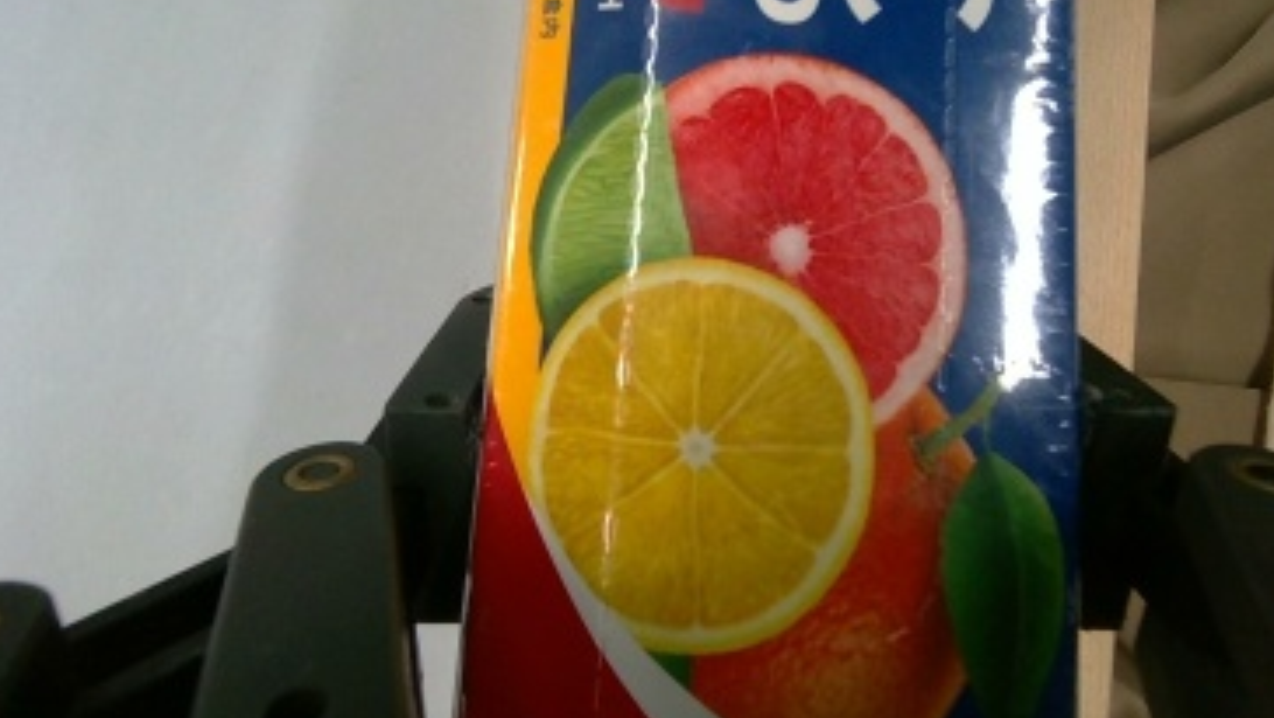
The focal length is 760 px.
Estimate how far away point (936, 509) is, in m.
0.07
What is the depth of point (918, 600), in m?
0.07
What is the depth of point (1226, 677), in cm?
6.0
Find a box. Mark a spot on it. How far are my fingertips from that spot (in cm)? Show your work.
Where the fingertips would meet: pixel (729, 336), depth ≈ 11.2 cm
Box: pixel (778, 558), depth ≈ 6.8 cm
Ahead = object depth − fingertip depth = 6.8 − 11.2 = -4.4 cm
Right of the fingertips ≈ 0.1 cm
Down from the fingertips ≈ 1.9 cm
Distance = √(ahead² + right² + down²) = √((-4.4)² + 0.1² + 1.9²) = 4.8 cm
